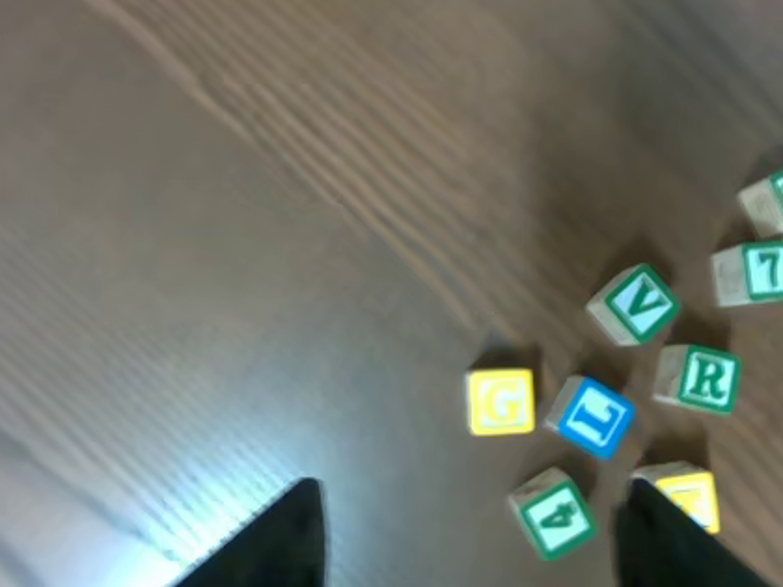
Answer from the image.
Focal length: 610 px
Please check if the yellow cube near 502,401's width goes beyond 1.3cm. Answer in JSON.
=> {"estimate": true}
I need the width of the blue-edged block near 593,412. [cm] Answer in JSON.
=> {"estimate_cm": 3.6}
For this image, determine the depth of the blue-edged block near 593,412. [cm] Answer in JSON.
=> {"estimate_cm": 29.5}
